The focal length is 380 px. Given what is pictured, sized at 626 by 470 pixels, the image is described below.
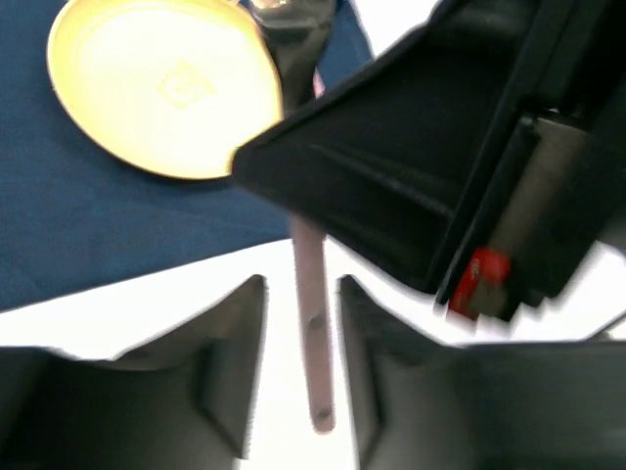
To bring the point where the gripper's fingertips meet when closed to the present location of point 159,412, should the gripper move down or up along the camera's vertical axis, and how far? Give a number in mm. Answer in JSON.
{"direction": "down", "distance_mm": 21}

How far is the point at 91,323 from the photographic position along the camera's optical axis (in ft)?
0.857

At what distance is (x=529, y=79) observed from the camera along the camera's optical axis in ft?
0.232

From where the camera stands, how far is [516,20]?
0.074 meters

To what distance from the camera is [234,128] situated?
34.8 centimetres

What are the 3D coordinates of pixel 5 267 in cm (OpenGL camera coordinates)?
(-20.4, -1.8, -24.8)

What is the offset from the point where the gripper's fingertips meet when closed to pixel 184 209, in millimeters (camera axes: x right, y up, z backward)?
(-101, 42, -160)

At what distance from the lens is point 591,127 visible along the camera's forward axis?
0.224 ft

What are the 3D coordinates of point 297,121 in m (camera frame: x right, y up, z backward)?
(-0.005, 0.035, -0.113)

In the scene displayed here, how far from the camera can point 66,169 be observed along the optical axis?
0.923 ft

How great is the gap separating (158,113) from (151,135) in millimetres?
24

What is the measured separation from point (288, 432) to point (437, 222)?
0.253 meters

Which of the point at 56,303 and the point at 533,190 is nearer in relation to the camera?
the point at 533,190

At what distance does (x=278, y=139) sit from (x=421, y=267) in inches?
2.27

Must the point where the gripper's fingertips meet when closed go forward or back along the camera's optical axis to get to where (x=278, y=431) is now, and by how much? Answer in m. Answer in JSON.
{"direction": "forward", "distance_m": 0.142}

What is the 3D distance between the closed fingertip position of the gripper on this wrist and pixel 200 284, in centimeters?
17.4

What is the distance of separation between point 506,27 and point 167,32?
357mm

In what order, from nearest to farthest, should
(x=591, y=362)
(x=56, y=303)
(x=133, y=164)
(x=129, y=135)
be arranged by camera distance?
(x=591, y=362) < (x=56, y=303) < (x=133, y=164) < (x=129, y=135)

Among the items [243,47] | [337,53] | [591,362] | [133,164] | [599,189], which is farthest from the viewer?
[337,53]

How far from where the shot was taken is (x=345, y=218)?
11.4 cm

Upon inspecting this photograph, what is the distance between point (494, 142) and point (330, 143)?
46mm

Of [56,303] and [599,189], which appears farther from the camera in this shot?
[56,303]

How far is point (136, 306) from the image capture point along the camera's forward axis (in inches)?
10.87

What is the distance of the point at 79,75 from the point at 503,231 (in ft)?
1.106

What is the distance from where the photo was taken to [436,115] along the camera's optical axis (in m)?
0.093

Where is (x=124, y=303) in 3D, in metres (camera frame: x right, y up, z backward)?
(-0.137, -0.045, -0.274)

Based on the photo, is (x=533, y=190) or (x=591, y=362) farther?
(x=533, y=190)
